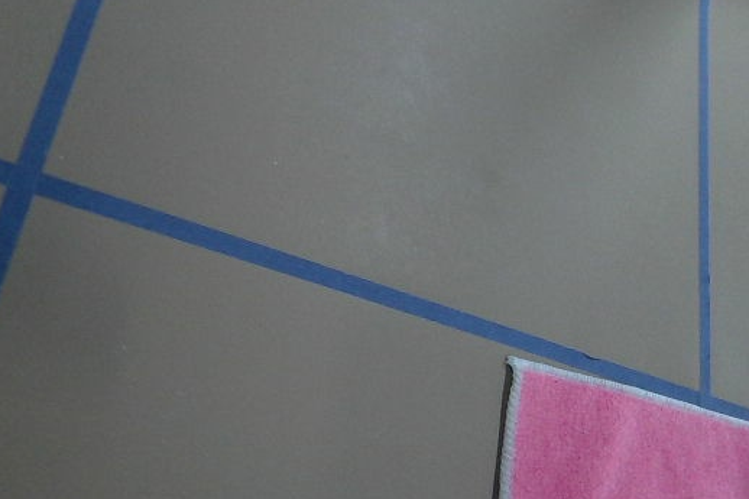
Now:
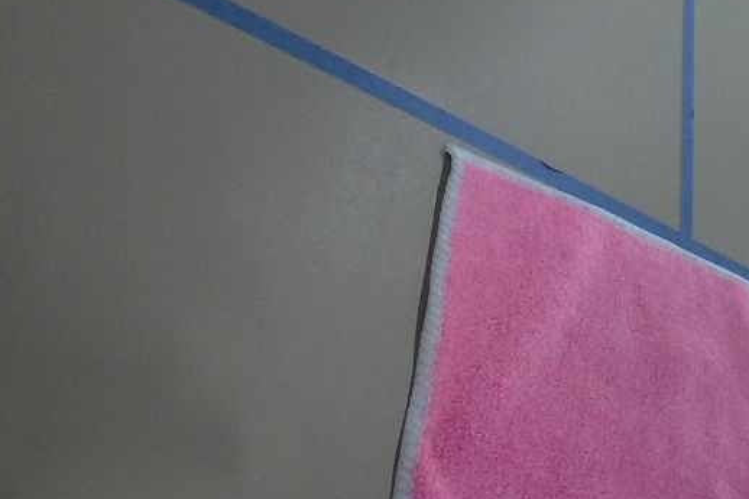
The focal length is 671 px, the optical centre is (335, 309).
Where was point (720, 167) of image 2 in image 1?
[734, 323]
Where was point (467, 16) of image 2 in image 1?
[519, 237]
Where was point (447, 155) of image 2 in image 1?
[508, 367]
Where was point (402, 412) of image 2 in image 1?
out of view
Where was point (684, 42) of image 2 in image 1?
[701, 213]
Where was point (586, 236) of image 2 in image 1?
[622, 416]
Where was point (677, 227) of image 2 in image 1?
[697, 387]
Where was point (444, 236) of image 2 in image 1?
[509, 439]
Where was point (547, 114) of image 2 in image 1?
[587, 311]
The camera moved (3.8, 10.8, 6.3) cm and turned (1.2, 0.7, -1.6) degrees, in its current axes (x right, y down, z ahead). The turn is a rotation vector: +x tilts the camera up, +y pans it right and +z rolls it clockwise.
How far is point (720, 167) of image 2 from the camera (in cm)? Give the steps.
Same point in image 1: (734, 323)
Lens distortion: small
Without the rotation = (734, 323) rotated by (-1.2, -0.7, 1.6) degrees = (723, 348)
Shift in y = 348 - 167 = 181 px
Pixels from centre = 348 - 309 = 39 px
Depth = (focal length * move down - pixels from centre * move ahead) / shift = (671 * 10.8 - 39 * 6.3) / 181 = (7246.8 - 245.7) / 181 = 7001.1 / 181 = 38.7 cm
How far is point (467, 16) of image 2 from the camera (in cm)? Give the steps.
Same point in image 1: (519, 237)
Lens distortion: small
Without the rotation = (519, 237) rotated by (-1.2, -0.7, 1.6) degrees = (512, 256)
Shift in y = 256 - 16 = 240 px
Pixels from centre = 256 - 309 = -53 px
Depth = (focal length * move down - pixels from centre * move ahead) / shift = (671 * 10.8 - (-53) * 6.3) / 240 = (7246.8 - (-333.9)) / 240 = 7580.7 / 240 = 31.6 cm
